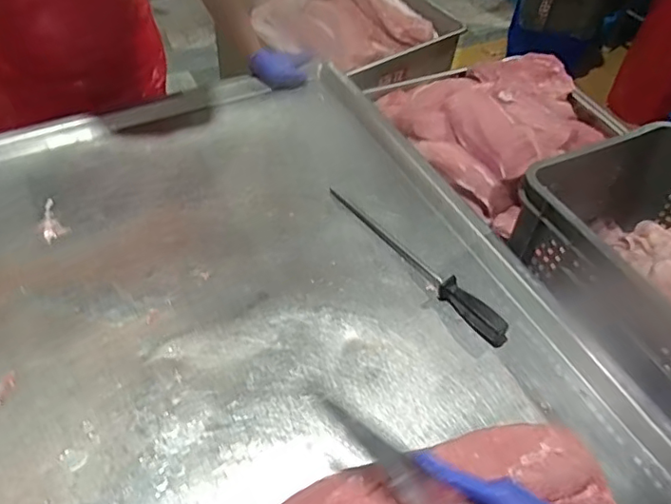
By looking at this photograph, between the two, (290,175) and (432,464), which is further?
(290,175)

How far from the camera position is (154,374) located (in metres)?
0.798

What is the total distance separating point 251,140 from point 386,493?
74.0 centimetres

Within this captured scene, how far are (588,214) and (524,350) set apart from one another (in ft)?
1.305

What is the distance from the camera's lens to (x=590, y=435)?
761mm

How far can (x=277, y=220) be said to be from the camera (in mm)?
1002

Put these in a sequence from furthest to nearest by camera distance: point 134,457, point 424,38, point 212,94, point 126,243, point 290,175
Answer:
point 424,38, point 212,94, point 290,175, point 126,243, point 134,457

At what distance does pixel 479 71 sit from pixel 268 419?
3.856ft

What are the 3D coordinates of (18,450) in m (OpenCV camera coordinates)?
(-0.409, 0.256, 0.722)

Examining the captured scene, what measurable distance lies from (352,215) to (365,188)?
0.251ft

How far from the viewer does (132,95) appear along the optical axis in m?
1.192

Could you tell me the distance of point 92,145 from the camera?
1096mm

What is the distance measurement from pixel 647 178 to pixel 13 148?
3.964 ft

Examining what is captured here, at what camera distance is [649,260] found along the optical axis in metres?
0.863

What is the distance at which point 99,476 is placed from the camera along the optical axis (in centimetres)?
70.6

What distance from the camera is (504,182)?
3.855 ft

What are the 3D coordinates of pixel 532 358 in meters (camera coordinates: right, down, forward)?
(0.295, 0.159, 0.838)

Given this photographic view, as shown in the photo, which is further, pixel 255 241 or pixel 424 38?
pixel 424 38

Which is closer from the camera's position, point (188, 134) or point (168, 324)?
point (168, 324)

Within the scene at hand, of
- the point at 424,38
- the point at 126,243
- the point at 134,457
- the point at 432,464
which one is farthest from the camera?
the point at 424,38

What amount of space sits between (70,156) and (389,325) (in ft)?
2.283

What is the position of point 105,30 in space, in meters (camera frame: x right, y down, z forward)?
(-0.440, -0.424, 1.074)

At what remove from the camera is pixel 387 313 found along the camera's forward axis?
0.881 meters
